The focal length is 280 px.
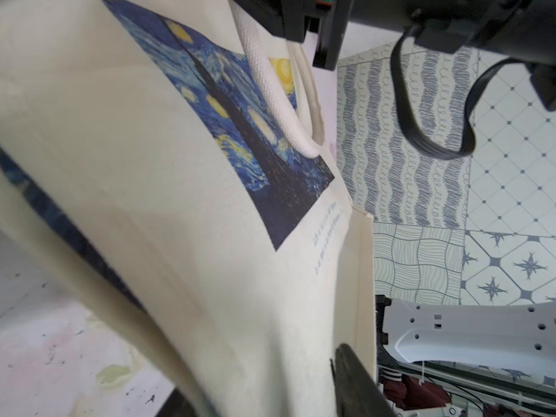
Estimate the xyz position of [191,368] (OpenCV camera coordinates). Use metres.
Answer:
(-0.020, 0.034, 0.064)

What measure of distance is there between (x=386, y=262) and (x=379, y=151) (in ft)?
0.84

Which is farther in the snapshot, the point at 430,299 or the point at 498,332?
the point at 430,299

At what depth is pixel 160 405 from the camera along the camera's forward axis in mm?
226

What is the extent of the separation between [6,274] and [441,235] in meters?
0.70

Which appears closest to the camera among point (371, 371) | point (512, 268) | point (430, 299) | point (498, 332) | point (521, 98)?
point (371, 371)

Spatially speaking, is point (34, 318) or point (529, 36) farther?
point (34, 318)

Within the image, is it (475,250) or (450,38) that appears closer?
(450,38)

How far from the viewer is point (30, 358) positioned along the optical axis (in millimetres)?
147

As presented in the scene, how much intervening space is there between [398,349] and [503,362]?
0.10m

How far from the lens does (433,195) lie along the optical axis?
0.63 m

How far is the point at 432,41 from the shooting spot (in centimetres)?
10.8

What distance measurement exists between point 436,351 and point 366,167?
1.450ft

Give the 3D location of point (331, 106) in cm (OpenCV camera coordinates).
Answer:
(10.8, -19.6, 57.1)

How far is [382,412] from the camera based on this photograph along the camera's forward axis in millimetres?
67

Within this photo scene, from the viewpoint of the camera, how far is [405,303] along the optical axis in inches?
14.16

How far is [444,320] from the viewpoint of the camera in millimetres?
323

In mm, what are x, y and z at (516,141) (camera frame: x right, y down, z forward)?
(460, -121, 542)

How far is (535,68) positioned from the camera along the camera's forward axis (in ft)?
0.38

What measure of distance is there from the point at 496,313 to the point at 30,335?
15.42 inches

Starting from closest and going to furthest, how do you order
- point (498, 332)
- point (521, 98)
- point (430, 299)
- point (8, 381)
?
point (8, 381)
point (498, 332)
point (521, 98)
point (430, 299)

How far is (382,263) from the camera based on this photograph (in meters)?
0.70

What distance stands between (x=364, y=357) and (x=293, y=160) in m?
0.15
